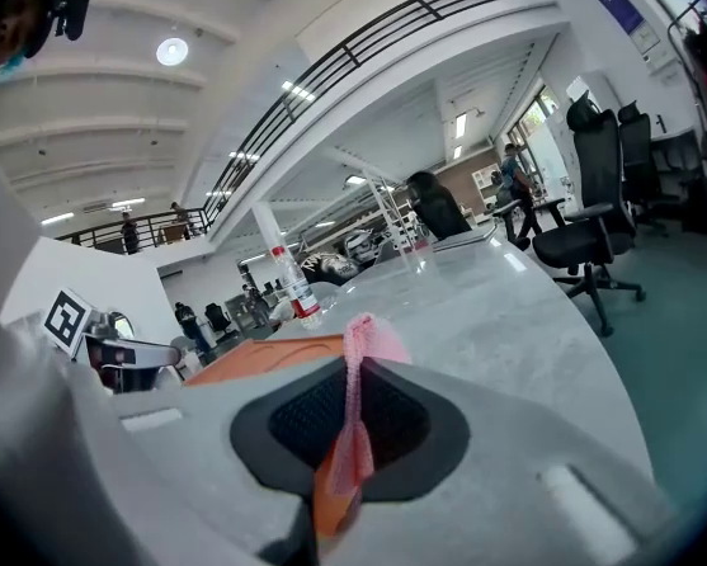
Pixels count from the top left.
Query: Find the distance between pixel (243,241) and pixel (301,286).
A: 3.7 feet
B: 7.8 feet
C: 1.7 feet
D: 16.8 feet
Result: D
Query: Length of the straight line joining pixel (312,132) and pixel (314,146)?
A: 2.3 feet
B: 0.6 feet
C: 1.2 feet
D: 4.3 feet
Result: B
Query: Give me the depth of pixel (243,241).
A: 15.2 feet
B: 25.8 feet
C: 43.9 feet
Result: A
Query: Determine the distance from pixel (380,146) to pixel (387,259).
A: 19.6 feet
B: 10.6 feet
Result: B
